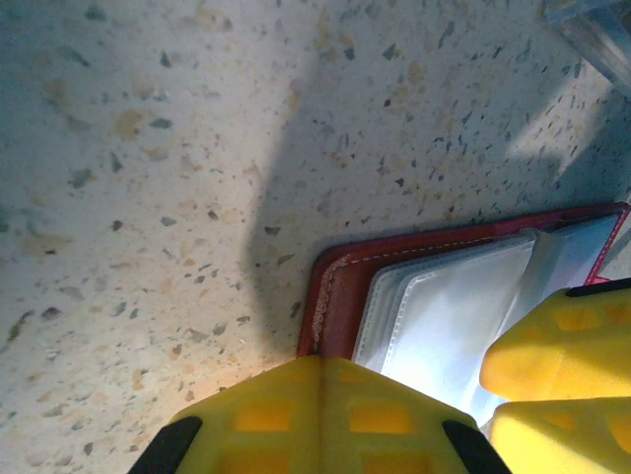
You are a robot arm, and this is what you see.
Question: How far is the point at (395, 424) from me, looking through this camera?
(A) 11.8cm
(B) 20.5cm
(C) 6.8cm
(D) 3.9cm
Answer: C

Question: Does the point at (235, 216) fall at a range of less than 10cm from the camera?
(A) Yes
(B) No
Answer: A

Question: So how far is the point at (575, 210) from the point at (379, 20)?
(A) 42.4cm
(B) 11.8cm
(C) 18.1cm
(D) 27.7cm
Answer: B

